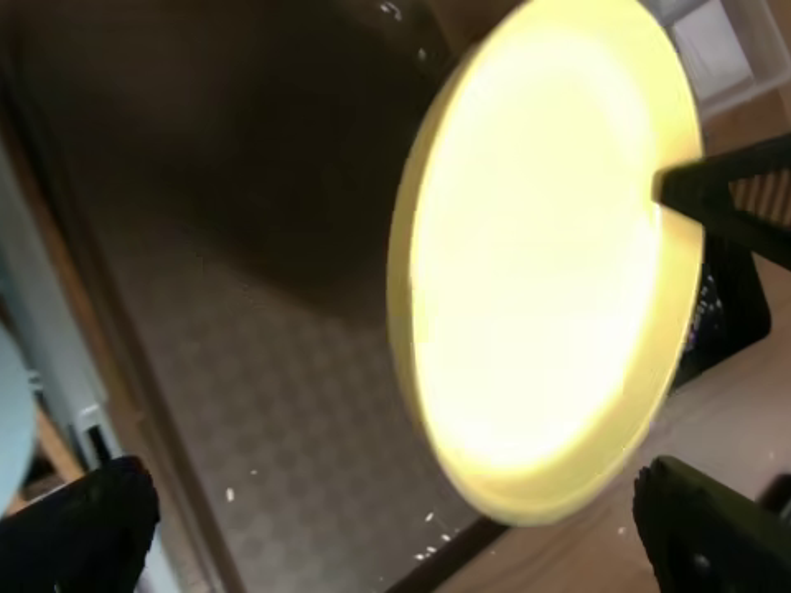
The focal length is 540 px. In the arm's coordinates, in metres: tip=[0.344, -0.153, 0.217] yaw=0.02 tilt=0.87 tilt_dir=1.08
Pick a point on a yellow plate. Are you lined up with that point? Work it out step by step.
Yellow plate: at (544, 264)
Spot straight below the gripper: (174, 457)
Offset right in the picture ≈ 0.112 m
Offset up in the picture ≈ 0.081 m
Picture right, in the arm's axes = (cos(yaw), sin(yaw)) = (cos(0.02), sin(0.02)) = (1.000, 0.020)
Picture up, in the arm's axes = (-sin(yaw), cos(yaw)) = (-0.020, 1.000)
Move = offset right × picture right + offset up × picture up = 0.112 × (1.000, 0.020) + 0.081 × (-0.020, 1.000) = (0.110, 0.083) m
Target = tip + move = (0.344, -0.153) + (0.110, 0.083) = (0.454, -0.070) m
Length of the move = √(0.110² + 0.083²) = 0.138 m
Lined up (within 0.02 m)? 0.138 ≥ 0.02, so no
